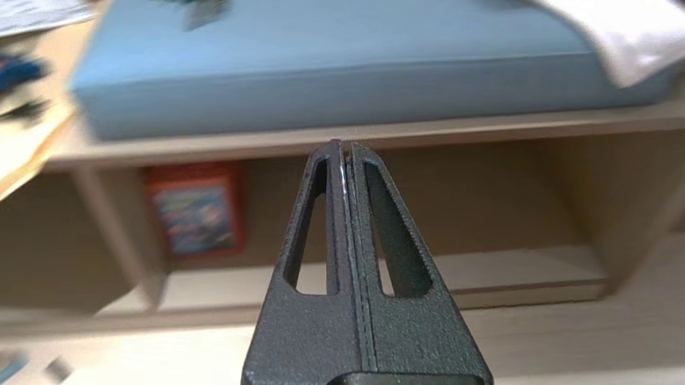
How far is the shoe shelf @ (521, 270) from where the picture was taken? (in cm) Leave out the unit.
84.3
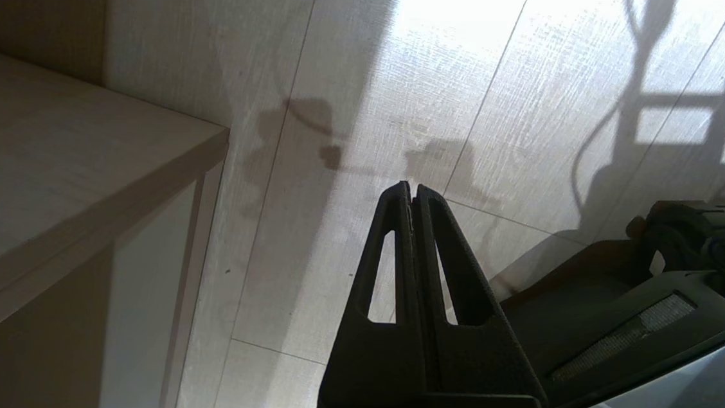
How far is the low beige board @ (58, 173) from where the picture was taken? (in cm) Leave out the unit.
26.6
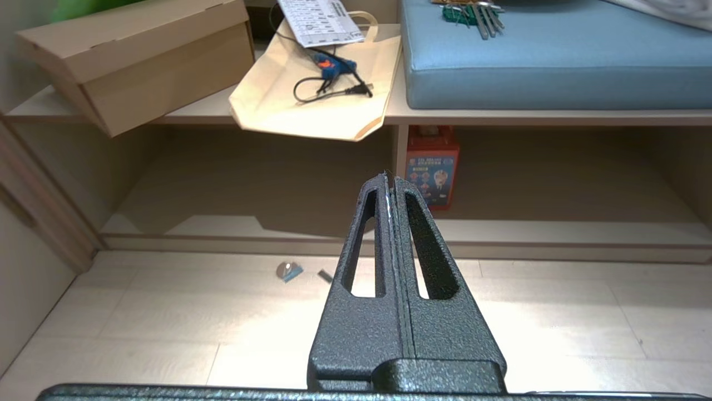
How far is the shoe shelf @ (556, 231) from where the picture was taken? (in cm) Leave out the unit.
91.0
